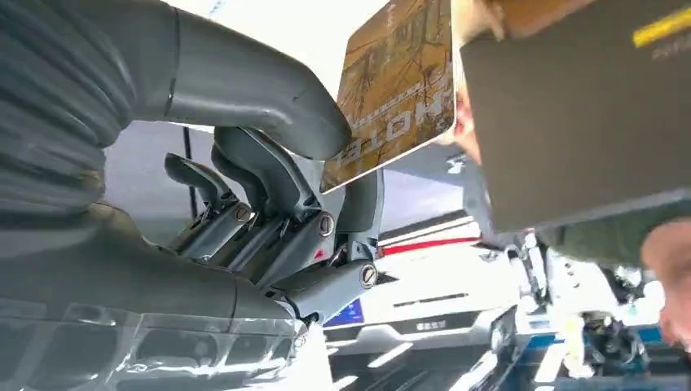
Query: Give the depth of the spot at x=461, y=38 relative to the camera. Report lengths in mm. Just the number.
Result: 418
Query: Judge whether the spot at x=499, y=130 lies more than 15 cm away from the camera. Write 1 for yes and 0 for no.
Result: 1
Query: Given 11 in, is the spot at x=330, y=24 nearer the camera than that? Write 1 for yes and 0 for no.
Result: 0
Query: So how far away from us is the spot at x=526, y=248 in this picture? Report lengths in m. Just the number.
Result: 1.946
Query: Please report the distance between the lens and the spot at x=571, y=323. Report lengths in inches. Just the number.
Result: 69.5
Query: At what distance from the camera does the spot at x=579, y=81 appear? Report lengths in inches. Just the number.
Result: 12.3
